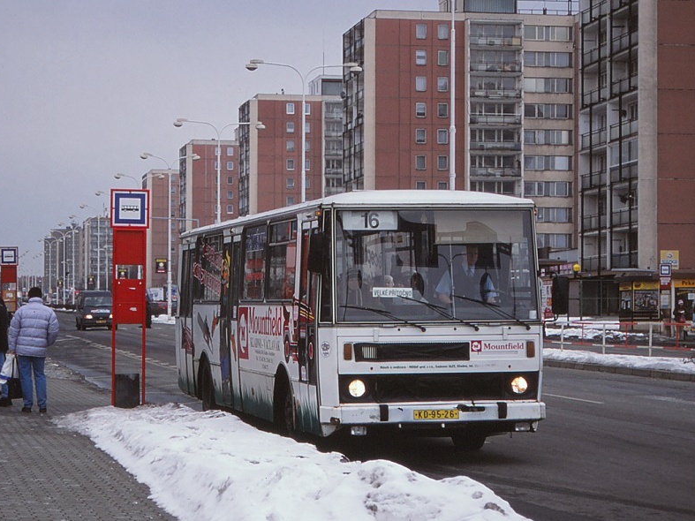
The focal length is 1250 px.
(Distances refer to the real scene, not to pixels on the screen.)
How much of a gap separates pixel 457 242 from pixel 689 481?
3.26 metres

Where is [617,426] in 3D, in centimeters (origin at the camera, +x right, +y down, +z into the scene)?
(350, 216, 1618)

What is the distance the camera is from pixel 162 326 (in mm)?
75496

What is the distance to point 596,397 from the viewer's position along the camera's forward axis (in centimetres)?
2134

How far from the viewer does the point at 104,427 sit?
1481 centimetres

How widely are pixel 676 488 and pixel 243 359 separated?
6.56m

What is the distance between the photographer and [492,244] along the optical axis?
41.5ft

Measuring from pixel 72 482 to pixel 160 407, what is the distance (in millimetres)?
6930

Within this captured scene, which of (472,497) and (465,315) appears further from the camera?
(465,315)

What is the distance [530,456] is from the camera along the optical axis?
1309 cm

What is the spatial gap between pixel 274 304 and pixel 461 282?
2694 mm

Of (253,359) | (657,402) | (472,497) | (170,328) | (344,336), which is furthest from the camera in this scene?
(170,328)

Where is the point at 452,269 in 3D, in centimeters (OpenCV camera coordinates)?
(105, 9, 1244)

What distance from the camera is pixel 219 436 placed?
12375mm

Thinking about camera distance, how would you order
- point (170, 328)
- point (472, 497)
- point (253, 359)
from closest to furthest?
point (472, 497) < point (253, 359) < point (170, 328)

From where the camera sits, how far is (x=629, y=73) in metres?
76.9

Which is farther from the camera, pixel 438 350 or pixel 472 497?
pixel 438 350

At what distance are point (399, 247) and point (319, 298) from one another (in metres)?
0.95

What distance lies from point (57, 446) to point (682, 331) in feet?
105

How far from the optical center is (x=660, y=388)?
2397 centimetres

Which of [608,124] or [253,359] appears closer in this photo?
[253,359]

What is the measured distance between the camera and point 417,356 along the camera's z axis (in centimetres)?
1222

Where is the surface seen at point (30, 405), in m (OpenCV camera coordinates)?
(-4.62, 2.12, 18.11)
